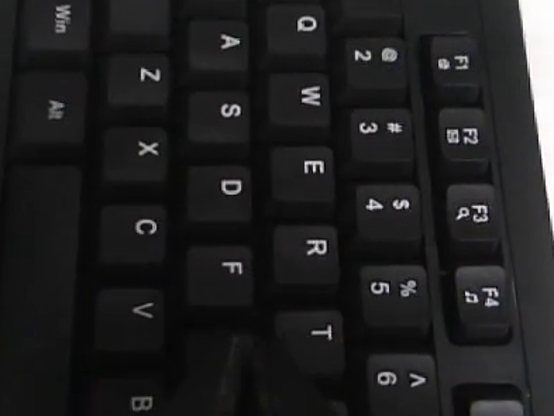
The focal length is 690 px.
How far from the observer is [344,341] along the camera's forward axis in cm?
15.0

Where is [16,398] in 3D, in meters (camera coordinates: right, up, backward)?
(-0.053, -0.039, -0.139)

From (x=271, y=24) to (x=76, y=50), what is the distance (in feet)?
0.15

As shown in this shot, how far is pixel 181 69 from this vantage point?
166 mm

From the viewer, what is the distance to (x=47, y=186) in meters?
0.15

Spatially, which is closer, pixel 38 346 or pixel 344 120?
pixel 38 346

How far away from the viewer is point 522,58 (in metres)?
0.18

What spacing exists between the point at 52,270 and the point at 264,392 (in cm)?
7.2

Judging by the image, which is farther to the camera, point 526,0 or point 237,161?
point 526,0

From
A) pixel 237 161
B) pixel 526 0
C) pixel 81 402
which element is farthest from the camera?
pixel 526 0

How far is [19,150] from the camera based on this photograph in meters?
0.16

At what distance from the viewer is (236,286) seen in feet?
0.49

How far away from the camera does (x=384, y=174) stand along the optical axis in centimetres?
16.2

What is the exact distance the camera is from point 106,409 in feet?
0.46

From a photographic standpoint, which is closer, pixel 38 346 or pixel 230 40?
pixel 38 346

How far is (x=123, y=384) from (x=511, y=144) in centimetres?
10.4

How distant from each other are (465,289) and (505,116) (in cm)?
4.5

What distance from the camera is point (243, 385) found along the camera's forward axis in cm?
9.8

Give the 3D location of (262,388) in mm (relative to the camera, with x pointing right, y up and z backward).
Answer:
(-2, -25, -95)

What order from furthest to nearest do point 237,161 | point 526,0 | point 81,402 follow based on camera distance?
1. point 526,0
2. point 237,161
3. point 81,402

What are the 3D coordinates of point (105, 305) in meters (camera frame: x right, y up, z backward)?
(-0.036, -0.021, -0.145)

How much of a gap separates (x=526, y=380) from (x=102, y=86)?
11.5 centimetres
